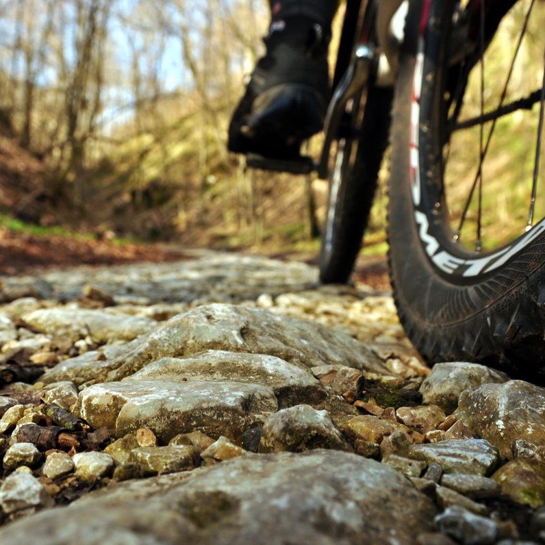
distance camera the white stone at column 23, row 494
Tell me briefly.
Close to 319 millimeters.
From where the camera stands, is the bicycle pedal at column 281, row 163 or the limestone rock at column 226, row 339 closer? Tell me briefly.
The limestone rock, by the look of it.
